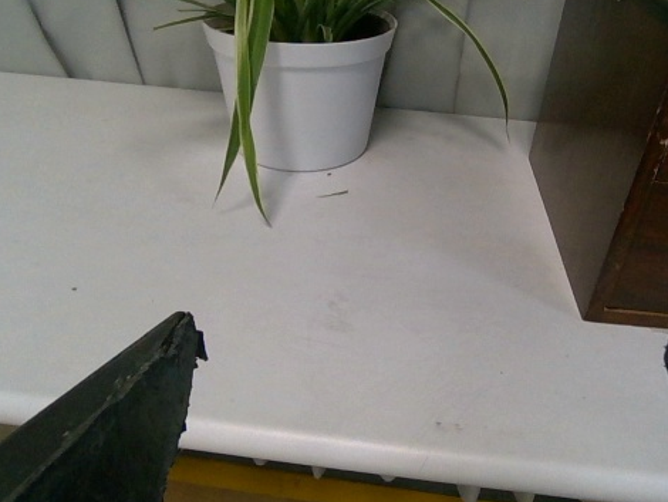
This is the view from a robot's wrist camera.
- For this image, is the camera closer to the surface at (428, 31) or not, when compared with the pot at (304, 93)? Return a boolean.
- false
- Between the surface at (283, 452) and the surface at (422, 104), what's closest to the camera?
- the surface at (283, 452)
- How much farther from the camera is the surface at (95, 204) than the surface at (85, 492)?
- approximately 0.456 meters
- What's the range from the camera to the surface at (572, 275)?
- approximately 0.428 meters
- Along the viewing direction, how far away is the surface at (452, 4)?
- approximately 0.596 meters
